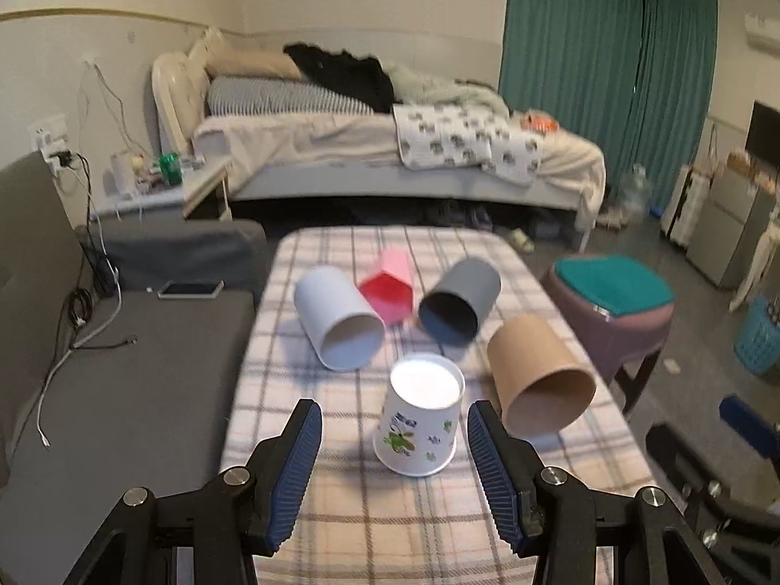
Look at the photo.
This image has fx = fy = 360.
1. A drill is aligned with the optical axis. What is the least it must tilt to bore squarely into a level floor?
About 55 degrees
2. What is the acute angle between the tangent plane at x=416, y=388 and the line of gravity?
About 86 degrees
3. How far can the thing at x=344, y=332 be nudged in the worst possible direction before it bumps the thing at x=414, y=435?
About 8 cm
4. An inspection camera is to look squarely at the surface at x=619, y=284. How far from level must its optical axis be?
About 88 degrees
